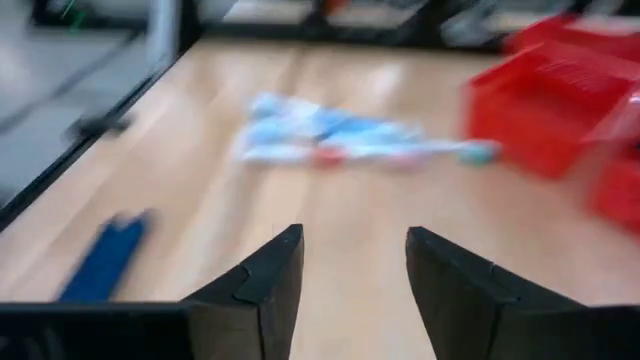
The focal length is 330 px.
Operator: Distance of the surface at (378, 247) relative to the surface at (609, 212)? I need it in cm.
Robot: 18.0
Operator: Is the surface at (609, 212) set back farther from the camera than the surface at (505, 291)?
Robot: yes
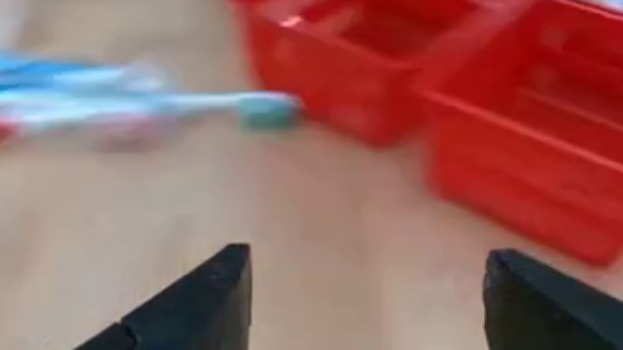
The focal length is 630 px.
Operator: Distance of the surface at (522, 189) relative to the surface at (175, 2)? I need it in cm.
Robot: 29.3
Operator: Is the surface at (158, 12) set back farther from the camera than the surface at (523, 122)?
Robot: yes
